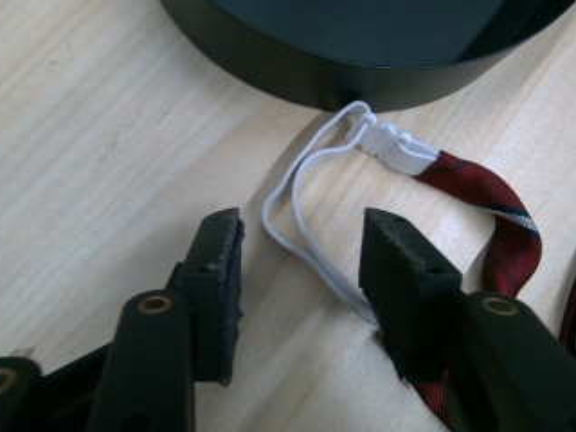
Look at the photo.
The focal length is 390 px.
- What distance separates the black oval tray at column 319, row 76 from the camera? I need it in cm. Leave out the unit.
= 11.0
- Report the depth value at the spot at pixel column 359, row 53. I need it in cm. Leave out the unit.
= 13.4
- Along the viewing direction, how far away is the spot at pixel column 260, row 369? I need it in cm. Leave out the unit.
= 11.8
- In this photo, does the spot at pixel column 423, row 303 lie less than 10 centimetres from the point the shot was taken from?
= Yes
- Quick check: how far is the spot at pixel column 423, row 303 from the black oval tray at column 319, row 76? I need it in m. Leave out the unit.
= 0.068
